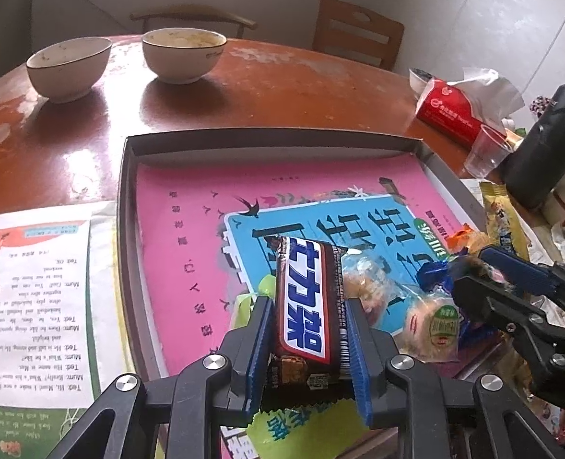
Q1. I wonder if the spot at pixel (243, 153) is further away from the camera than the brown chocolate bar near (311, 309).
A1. yes

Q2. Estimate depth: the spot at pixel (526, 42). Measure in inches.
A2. Depth: 22.1 in.

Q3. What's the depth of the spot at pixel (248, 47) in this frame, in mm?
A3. 512 mm from the camera.

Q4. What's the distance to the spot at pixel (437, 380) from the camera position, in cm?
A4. Close to 6.5 cm.

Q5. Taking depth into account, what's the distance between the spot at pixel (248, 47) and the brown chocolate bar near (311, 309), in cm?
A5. My estimate is 56.9 cm.

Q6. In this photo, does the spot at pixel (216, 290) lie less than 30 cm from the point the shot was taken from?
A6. yes

